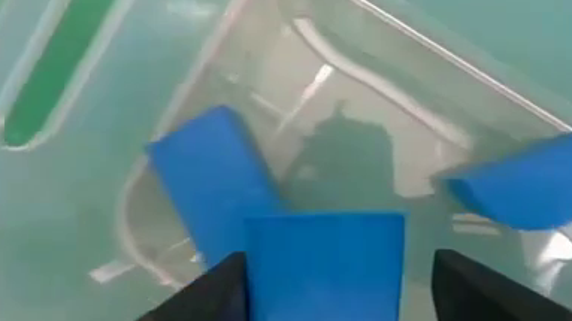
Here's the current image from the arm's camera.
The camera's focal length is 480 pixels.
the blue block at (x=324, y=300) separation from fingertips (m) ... 0.009
